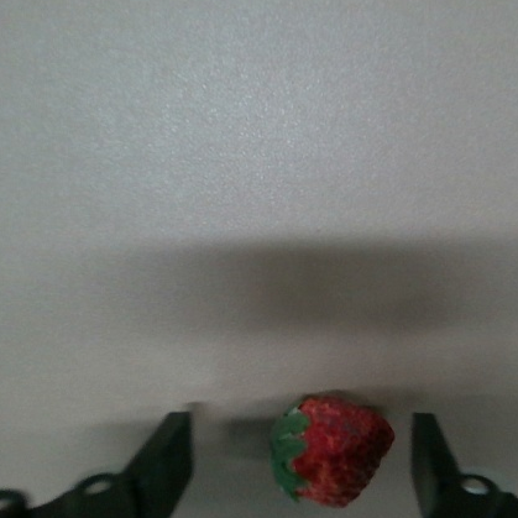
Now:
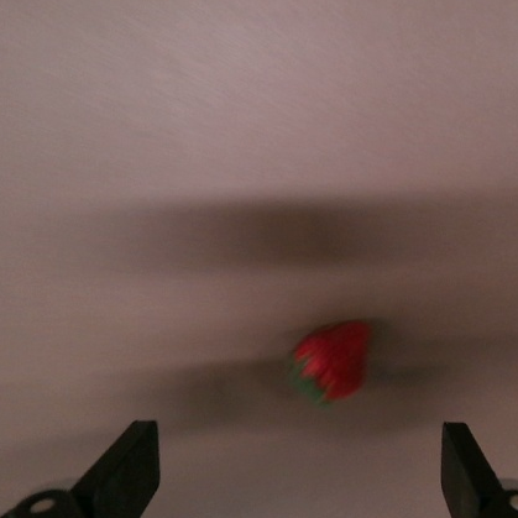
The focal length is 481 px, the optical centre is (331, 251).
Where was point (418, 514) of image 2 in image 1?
out of view
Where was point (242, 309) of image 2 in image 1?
[176, 350]
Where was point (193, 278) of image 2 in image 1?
[109, 308]
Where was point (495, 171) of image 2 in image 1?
out of view
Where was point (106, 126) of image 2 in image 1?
out of view
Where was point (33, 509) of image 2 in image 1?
on the gripper
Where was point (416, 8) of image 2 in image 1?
out of view
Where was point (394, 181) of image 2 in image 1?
[378, 173]
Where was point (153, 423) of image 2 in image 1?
on the gripper
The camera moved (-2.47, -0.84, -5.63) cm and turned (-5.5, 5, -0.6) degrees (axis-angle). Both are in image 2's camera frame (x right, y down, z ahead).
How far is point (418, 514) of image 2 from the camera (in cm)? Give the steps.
Same point in image 1: out of view, so can't triangulate
Estimated depth ≈ 23.9 cm
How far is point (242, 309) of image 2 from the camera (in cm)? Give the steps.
Same point in image 1: (176, 350)
Lens distortion: small
Without the rotation = (176, 350) rotated by (5.5, -5, 0.6) degrees = (130, 303)
Disparity in x = 130 − 242 = -112 px
Pixels from centre = 130 − 331 = -201 px
Depth = (focal length × move right − pixels from centre × move ahead) / disparity = (481 × (-2.47) − (-201) × (-5.63)) / (-112) = (-1188.07 − 1131.63) / (-112) = -2319.7 / (-112) = 20.7 cm
